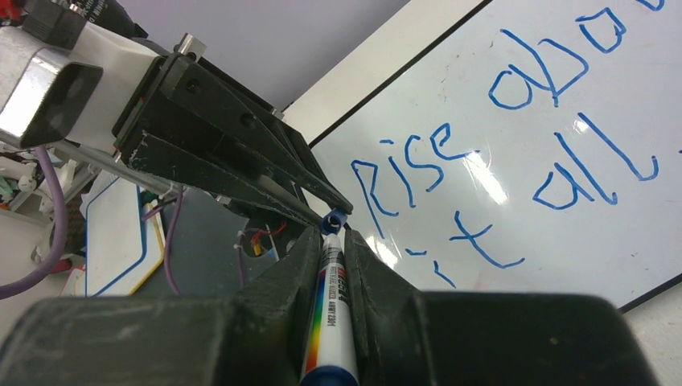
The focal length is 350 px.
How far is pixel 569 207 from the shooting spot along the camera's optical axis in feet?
1.025

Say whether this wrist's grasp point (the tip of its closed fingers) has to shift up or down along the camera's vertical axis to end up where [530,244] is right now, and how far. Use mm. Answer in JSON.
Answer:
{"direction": "down", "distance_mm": 30}

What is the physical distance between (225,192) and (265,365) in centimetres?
16.4

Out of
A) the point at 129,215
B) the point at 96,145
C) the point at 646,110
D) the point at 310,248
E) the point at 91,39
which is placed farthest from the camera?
the point at 129,215

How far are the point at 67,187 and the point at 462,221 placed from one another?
4.484 ft

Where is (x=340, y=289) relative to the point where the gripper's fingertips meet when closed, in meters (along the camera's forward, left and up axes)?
(-0.052, -0.004, -0.009)

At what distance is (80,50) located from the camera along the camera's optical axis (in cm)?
15.2

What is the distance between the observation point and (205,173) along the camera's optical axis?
196 mm

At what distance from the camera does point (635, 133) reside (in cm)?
29.8

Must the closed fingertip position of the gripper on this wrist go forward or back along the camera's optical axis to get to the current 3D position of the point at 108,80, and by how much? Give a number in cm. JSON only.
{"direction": "forward", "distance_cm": 2.1}

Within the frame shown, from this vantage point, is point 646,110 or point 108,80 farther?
point 646,110

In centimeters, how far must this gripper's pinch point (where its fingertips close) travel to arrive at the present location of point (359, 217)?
21.7

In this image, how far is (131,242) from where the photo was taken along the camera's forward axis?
2.675ft

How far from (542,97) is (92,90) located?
0.343 m

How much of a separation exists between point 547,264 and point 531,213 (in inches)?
1.93

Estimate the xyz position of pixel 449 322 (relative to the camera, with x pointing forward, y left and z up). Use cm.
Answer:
(3.1, -1.0, -1.2)

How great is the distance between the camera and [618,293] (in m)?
0.303

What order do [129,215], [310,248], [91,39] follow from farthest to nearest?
[129,215] > [91,39] > [310,248]

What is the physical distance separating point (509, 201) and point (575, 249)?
0.070 m

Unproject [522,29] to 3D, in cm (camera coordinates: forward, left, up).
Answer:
(32.0, -17.0, 15.1)

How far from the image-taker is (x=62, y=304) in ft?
0.107

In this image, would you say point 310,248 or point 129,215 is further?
point 129,215

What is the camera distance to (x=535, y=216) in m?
0.320

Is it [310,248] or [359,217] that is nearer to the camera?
[310,248]

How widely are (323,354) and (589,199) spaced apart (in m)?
0.329

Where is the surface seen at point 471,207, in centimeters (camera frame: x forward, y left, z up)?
(33.4, -12.8, -1.4)

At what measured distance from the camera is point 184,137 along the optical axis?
0.650ft
